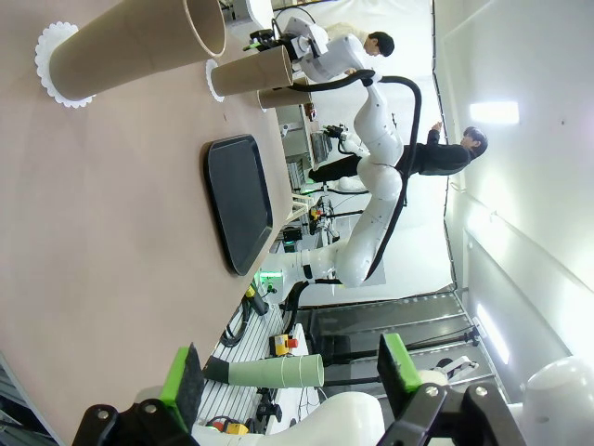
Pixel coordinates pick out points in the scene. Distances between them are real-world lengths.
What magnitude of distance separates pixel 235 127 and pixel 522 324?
2.822 m

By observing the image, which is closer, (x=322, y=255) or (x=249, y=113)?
(x=249, y=113)

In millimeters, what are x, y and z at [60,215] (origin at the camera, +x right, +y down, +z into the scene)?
(-196, -13, 241)

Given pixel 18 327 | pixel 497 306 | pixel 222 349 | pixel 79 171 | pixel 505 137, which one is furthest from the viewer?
pixel 497 306

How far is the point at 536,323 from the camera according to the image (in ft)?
6.920

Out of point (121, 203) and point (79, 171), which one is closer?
point (79, 171)

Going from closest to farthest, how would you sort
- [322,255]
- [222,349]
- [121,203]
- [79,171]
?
[79,171]
[121,203]
[222,349]
[322,255]

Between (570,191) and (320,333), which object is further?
(320,333)

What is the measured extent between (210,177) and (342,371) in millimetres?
2977

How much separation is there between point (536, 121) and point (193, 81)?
2.290 meters

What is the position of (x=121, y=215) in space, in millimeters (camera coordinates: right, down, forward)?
(-182, -16, 330)

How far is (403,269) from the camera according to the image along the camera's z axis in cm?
349.9

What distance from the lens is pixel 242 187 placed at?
0.785 m

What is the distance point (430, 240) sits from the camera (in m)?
3.374

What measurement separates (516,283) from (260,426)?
8.175 ft

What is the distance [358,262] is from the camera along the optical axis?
105.6cm

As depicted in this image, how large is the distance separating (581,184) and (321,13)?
2.431 m

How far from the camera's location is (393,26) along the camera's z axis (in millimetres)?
2563

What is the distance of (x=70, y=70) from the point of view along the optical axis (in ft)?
0.726

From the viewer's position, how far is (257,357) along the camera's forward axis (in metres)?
1.088

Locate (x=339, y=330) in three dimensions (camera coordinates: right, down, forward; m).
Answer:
(0.495, 1.025, 3.334)

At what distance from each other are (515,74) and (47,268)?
2744 mm

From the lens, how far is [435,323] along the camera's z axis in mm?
3306
